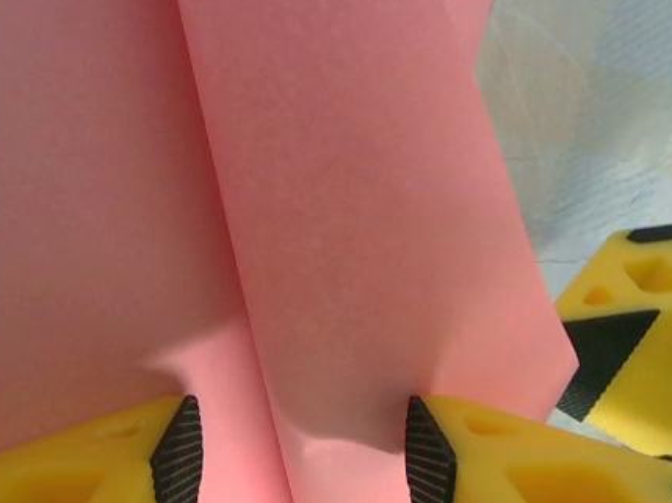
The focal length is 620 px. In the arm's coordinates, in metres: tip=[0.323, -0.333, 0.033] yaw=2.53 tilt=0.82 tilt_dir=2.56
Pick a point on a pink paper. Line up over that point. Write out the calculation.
Pink paper: pixel (390, 278)
Going straight down, the gripper lands at: (298, 423)
Gap right in the image ≈ 0.012 m
Gap up in the image ≈ 0.023 m
Image right, in the arm's axes = (cos(yaw), sin(yaw)) = (cos(2.53), sin(2.53)) = (-0.819, 0.574)
Image up, in the arm's axes = (-sin(yaw), cos(yaw)) = (-0.574, -0.819)
Move = gap right × image right + gap up × image up = 0.012 × (-0.819, 0.574) + 0.023 × (-0.574, -0.819) = (-0.023, -0.012) m
Target = tip + move = (0.323, -0.333) + (-0.023, -0.012) = (0.300, -0.345) m
Length of the move = √((-0.023)² + (-0.012)²) = 0.026 m
Lined up before moving (within 0.02 m)? 0.026 ≥ 0.02, so no
